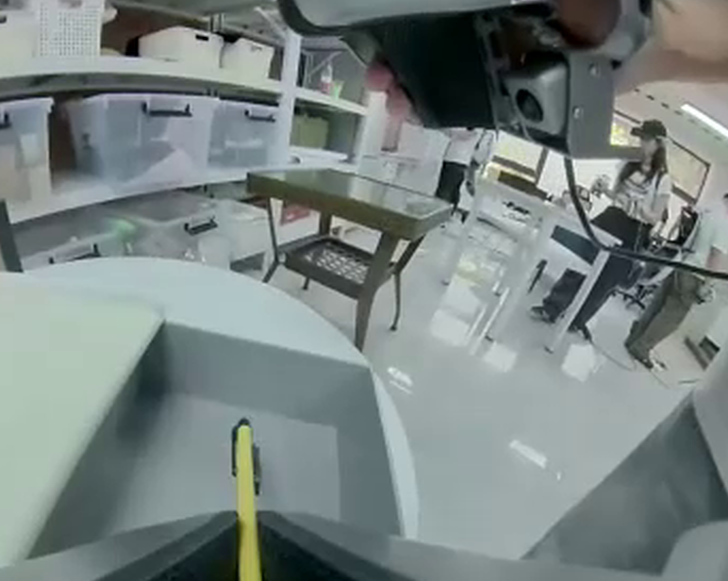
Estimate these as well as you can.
Q1. How much distance separates the camera from the open box located at 305,371?
A1. 182 mm

Q2. Would you say the surface at 462,445 sits under 500 mm away from the camera? Yes or no?
A2. no

Q3. Quick one: how much further out is the surface at 503,279 than the surface at 222,375?
A3. 2445 mm

